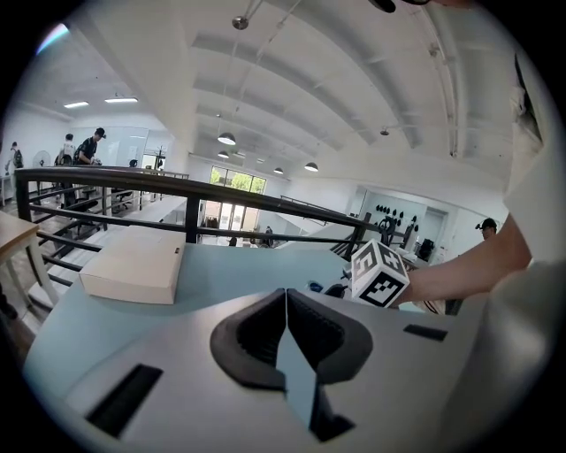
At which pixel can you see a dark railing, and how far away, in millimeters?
(176, 181), 479 millimeters

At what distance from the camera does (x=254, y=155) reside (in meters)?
5.789

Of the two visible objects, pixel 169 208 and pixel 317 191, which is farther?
pixel 317 191

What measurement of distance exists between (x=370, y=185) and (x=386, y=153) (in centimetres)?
118.4

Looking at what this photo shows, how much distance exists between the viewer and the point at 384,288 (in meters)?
0.148

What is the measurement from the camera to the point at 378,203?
16.386 ft

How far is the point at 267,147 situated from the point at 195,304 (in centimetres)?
680.4

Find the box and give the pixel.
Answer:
(134, 263)

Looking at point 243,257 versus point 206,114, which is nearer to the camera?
point 243,257

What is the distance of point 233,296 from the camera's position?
0.325 metres

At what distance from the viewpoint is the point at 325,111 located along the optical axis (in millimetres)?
2955

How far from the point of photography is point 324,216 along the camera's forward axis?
0.956 meters

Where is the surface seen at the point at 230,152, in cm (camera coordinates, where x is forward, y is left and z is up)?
(553.2, 249.8, 344.3)

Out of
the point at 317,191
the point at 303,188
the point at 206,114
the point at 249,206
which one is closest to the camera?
the point at 249,206

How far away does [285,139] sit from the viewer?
16.254 feet

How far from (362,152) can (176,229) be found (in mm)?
5505

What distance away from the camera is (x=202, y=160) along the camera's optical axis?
531.4cm

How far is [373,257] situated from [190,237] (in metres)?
0.716

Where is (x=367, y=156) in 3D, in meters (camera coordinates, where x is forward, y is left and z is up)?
(3.888, -2.901, 2.441)
